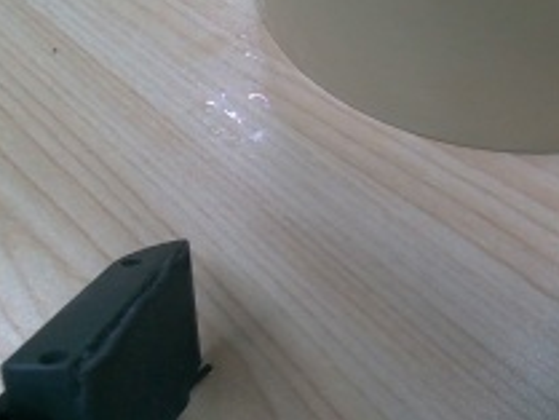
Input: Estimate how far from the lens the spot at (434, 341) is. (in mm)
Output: About 100mm.
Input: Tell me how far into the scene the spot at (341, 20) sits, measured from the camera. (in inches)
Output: About 4.4in.
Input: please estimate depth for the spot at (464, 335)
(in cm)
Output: About 10.0cm.
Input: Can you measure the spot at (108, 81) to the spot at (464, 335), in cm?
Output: About 9.8cm.
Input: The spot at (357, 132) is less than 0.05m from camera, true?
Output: Nope.
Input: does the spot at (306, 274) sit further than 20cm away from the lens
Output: Nope.
